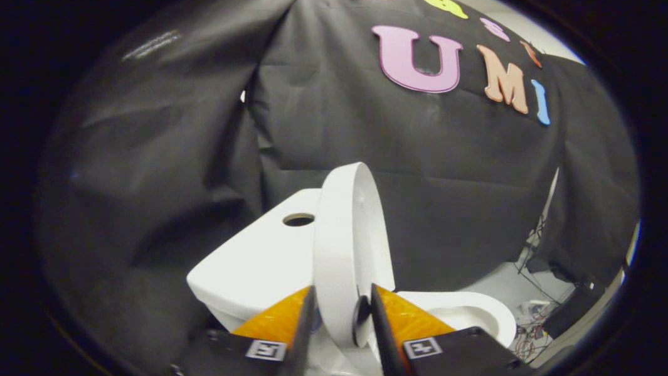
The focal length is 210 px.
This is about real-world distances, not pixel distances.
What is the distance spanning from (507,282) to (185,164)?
1462 mm

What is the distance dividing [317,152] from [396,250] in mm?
477

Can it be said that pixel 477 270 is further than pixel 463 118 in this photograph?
Yes

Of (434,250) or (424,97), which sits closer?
(424,97)

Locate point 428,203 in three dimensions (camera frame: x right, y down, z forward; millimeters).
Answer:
(315, 52, 633)

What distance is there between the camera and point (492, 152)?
573mm

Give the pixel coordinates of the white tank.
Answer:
(253, 265)

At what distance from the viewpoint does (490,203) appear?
2.068ft

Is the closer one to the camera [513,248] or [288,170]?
[288,170]

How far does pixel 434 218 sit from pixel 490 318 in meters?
0.43

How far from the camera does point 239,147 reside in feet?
1.43

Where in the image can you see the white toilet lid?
(347, 240)

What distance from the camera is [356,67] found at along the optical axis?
512mm

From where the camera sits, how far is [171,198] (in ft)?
0.71

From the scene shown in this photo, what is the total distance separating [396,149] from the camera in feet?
1.93

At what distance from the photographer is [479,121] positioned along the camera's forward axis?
0.54m

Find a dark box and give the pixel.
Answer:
[570,309]

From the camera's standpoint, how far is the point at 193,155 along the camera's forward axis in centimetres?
26.1

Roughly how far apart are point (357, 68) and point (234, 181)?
49.1 centimetres

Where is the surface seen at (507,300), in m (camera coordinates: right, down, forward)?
(0.895, 0.632, 0.600)
